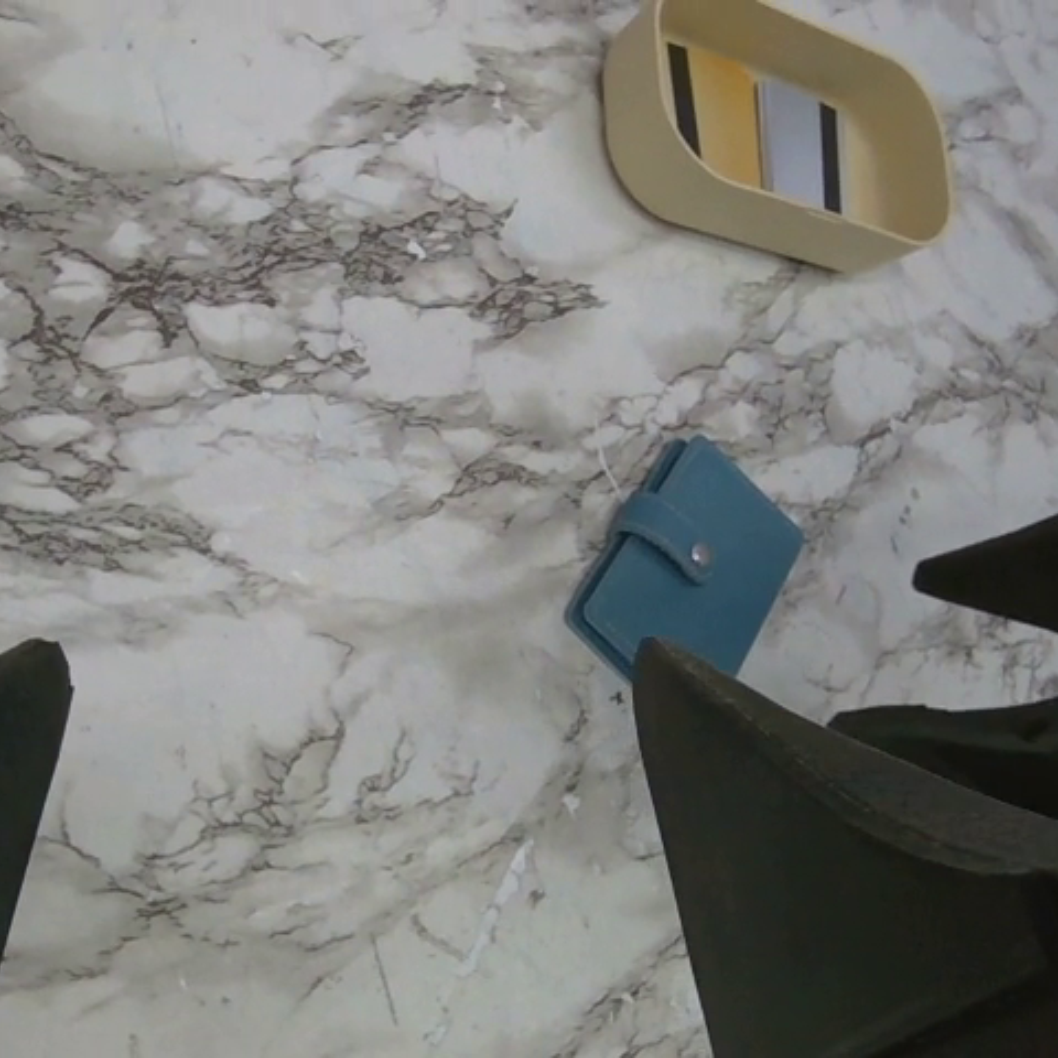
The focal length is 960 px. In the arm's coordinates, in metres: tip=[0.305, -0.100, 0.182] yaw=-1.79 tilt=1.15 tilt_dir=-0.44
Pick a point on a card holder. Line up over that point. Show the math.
Card holder: at (688, 556)
Where the gripper would land: (125, 712)
Gap right in the image ≈ 0.212 m
Gap up in the image ≈ 0.065 m
Image right, in the arm's axes = (cos(yaw), sin(yaw)) = (cos(-1.79), sin(-1.79)) = (-0.217, -0.976)
Image up, in the arm's axes = (-sin(yaw), cos(yaw)) = (0.976, -0.217)
Move = gap right × image right + gap up × image up = 0.212 × (-0.217, -0.976) + 0.065 × (0.976, -0.217) = (0.017, -0.221) m
Goal = tip + move = (0.305, -0.100) + (0.017, -0.221) = (0.322, -0.321) m
Length of the move = √(0.017² + (-0.221)²) = 0.222 m
Lined up before moving (within 0.02 m)? 0.222 ≥ 0.02, so no
